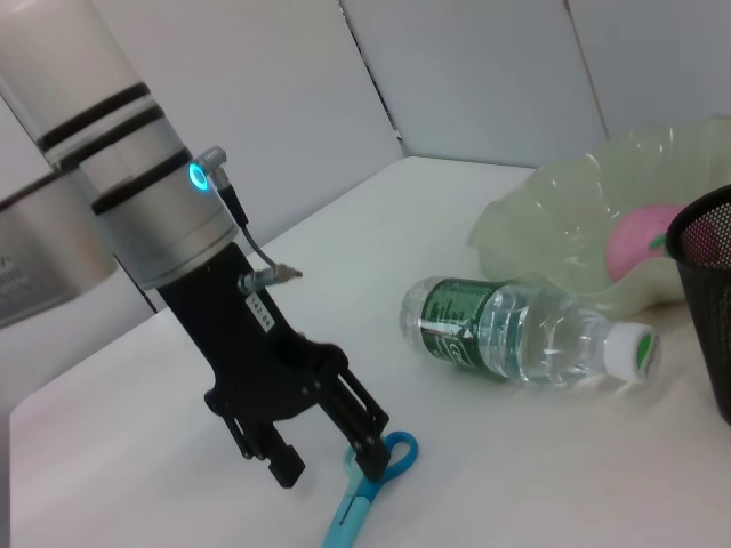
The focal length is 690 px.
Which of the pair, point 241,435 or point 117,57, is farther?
point 241,435

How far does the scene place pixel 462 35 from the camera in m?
0.72

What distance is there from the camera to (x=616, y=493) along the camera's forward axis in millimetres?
348

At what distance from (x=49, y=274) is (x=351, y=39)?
26.92 inches

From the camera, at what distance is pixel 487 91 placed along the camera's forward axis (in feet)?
2.41

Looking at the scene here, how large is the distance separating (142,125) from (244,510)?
26.9 cm

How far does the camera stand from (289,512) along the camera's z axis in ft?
1.45

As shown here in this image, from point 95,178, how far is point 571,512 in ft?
0.92

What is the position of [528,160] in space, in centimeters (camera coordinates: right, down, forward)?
(16.6, -12.4, 74.5)

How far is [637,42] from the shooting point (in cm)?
53.5

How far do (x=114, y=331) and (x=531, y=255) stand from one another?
1.847 ft

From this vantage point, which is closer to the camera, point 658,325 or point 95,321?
point 658,325

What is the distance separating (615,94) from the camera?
0.59 m

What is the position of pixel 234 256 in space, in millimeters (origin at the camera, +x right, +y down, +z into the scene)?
(-71, -10, 354)

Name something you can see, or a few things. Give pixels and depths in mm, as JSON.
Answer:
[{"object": "bottle", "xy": [525, 336], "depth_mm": 416}]

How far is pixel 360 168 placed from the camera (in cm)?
96.2

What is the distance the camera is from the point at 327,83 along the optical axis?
90.7cm

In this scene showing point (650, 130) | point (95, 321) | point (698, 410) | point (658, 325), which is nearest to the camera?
point (698, 410)
